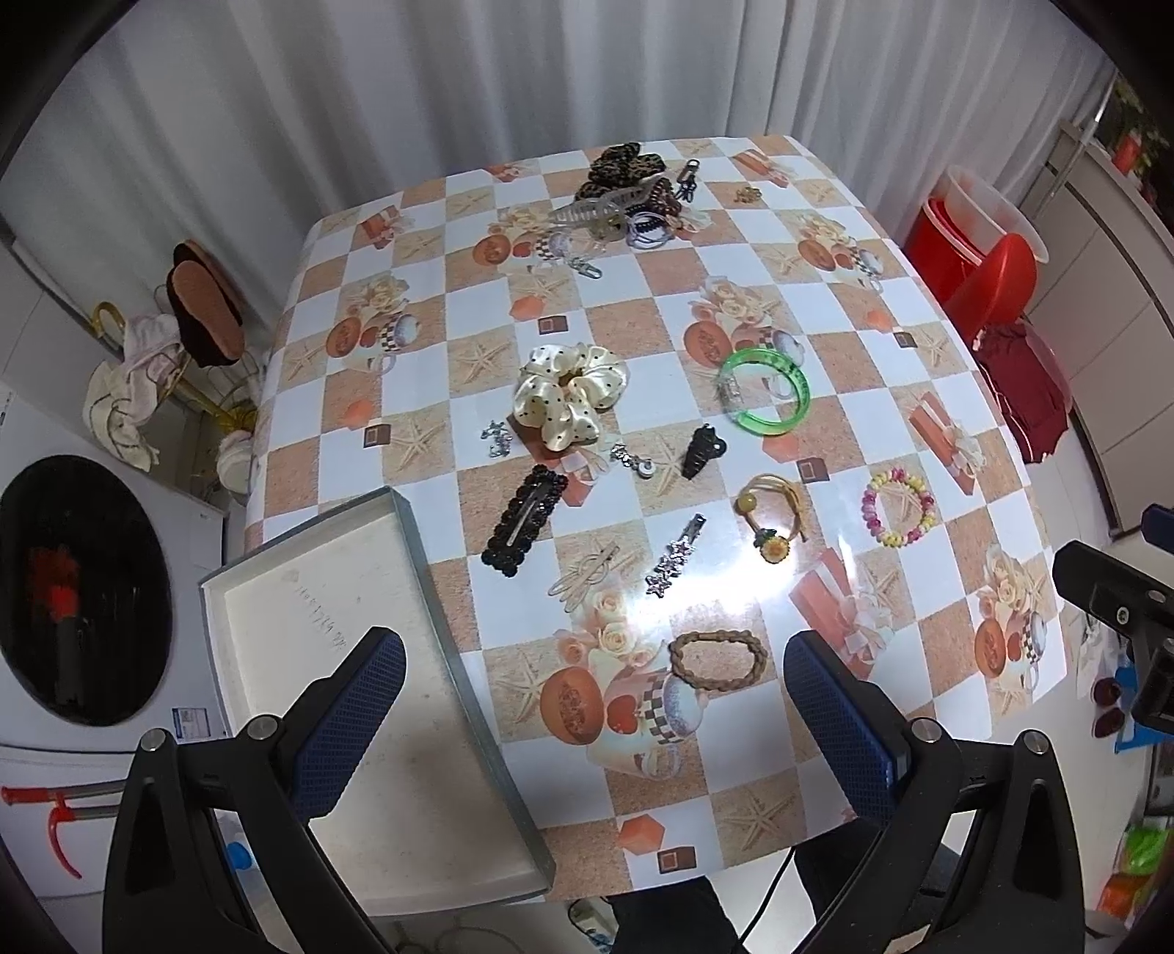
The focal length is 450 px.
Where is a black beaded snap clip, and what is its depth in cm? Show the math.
Position in the image: (523, 518)
Edges: (495, 568), (551, 470)
Span in the image = √((551 − 495)² + (568 − 470)²) = 113 px
Real span ≈ 8.0 cm
Distance = focal length × real span ÷ span in the image = 450 × 8.0 ÷ 113 = 31.9 cm
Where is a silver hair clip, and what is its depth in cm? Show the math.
Position in the image: (679, 551)
Edges: (649, 594), (704, 517)
Span in the image = √((704 − 649)² + (594 − 517)²) = 95 px
Real span ≈ 6.6 cm
Distance = focal length × real span ÷ span in the image = 450 × 6.6 ÷ 95 = 31.3 cm
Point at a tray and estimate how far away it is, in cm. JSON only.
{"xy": [430, 826], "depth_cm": 24.4}
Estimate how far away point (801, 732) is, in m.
0.260
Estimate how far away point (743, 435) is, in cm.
33.4
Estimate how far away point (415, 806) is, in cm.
24.8
